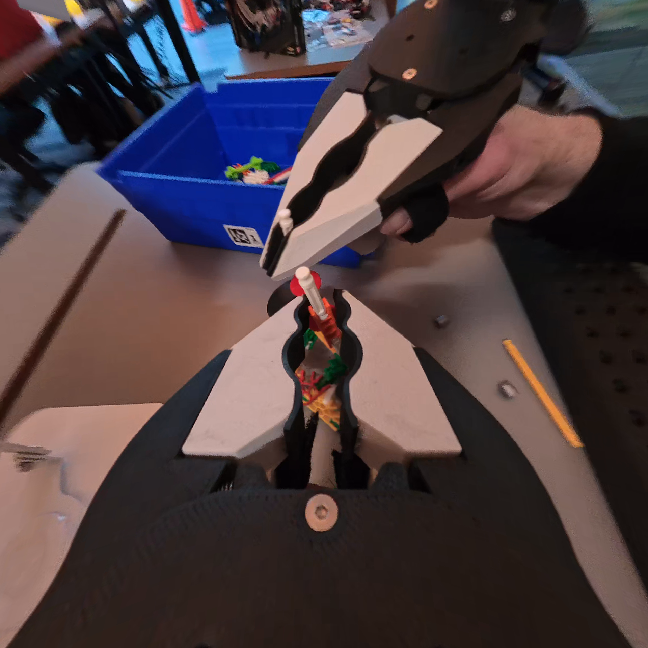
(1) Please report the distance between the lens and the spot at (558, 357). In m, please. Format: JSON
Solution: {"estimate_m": 0.218}
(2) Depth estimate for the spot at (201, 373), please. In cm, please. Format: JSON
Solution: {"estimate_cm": 8.4}
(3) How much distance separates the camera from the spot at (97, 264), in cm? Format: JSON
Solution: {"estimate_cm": 36.5}
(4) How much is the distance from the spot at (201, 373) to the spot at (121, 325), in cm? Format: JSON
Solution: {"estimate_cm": 29.2}
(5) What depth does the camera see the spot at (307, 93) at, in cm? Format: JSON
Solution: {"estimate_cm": 34.2}
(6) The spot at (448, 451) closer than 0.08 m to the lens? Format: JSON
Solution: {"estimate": true}
